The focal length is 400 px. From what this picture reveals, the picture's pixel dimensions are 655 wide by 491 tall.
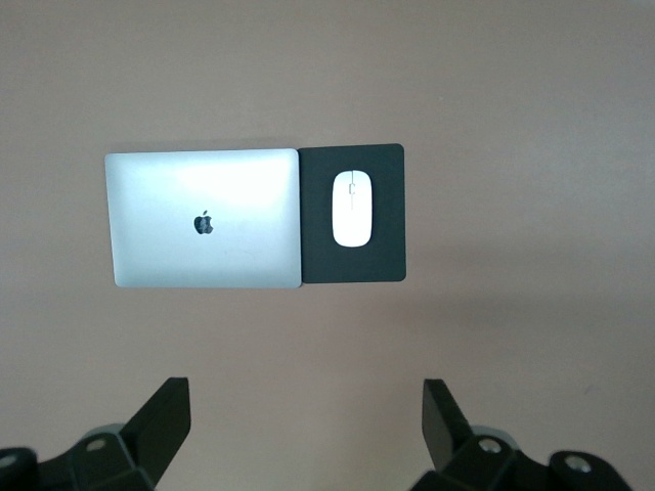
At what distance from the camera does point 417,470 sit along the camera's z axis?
654 millimetres

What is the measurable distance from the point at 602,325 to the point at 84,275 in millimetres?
825

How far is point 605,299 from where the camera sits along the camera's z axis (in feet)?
1.969

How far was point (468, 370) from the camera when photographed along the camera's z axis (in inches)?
24.69

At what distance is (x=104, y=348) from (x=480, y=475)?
2.326 ft

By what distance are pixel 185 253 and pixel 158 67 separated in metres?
0.285

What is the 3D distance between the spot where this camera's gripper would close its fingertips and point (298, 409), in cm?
52.9

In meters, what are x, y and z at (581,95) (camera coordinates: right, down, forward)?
(0.361, -0.222, 0.565)

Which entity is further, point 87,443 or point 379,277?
point 379,277

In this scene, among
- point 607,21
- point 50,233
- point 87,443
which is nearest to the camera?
point 87,443

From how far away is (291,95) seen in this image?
588mm

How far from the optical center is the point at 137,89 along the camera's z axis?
60.0 centimetres

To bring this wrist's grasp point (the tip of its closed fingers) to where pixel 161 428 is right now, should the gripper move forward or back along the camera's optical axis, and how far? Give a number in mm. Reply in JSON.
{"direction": "back", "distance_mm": 38}

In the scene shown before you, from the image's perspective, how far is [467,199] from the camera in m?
0.593

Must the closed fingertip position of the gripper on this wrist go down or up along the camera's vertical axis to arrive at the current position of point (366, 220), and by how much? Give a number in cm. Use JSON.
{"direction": "up", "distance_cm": 10.6}

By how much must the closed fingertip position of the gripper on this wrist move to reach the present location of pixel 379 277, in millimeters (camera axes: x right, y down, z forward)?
(85, -19, 452)

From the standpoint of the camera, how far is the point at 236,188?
60.1 centimetres

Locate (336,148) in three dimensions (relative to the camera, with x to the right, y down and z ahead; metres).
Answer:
(0.008, -0.151, 0.594)

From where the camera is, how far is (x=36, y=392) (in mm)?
676

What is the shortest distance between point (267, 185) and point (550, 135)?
0.422 m

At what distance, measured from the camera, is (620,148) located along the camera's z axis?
1.874 ft

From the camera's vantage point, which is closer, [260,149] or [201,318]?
[260,149]

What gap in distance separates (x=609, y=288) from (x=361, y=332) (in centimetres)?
38.3

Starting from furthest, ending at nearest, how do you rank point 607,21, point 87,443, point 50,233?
point 50,233 > point 607,21 > point 87,443

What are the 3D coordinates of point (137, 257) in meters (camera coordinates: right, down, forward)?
(-0.308, 0.012, 0.629)

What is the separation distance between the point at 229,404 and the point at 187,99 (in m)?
0.492
